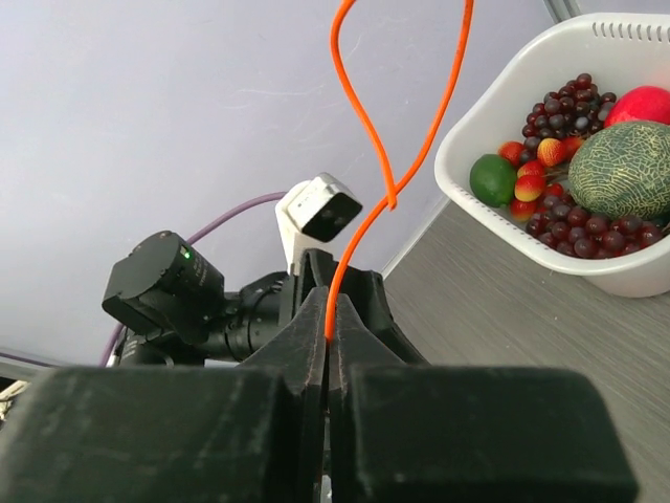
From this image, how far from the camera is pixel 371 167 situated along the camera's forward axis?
74.2 centimetres

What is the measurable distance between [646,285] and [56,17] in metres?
0.730

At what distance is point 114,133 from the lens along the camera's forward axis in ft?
1.843

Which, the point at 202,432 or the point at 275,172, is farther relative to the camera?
the point at 275,172

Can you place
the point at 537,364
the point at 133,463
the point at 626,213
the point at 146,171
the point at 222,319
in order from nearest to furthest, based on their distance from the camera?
the point at 133,463 < the point at 222,319 < the point at 626,213 < the point at 537,364 < the point at 146,171

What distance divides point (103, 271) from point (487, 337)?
0.598m

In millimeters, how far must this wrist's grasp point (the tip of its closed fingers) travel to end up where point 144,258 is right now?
180

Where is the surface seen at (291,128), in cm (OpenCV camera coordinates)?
(-7.2, -19.5, 65.3)

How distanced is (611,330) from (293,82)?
54.3cm

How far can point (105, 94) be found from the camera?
53.6 centimetres

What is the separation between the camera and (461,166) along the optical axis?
617 millimetres

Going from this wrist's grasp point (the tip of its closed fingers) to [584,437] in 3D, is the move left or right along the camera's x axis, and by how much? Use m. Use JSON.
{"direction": "right", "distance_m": 0.022}

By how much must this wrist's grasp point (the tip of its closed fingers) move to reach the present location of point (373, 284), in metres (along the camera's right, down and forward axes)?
(0.031, 0.008, 0.165)

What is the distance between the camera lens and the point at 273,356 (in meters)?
0.087

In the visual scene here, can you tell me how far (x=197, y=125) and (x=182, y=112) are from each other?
1.02 inches

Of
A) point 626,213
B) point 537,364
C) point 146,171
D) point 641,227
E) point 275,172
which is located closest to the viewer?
point 641,227

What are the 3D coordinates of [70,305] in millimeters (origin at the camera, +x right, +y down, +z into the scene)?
(-428, 87, 653)

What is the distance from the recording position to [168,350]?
306 millimetres

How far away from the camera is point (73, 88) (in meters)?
0.519

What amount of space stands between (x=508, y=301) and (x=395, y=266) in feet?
0.788

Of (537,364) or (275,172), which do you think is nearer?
(537,364)

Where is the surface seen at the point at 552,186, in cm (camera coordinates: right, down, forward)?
(30.4, -9.2, 57.4)

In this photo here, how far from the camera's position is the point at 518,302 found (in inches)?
22.65

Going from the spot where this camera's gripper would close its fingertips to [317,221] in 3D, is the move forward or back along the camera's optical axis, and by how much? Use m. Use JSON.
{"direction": "forward", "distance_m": 0.136}

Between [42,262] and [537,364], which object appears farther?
[42,262]

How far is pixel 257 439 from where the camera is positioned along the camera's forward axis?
0.114ft

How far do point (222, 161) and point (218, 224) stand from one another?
105mm
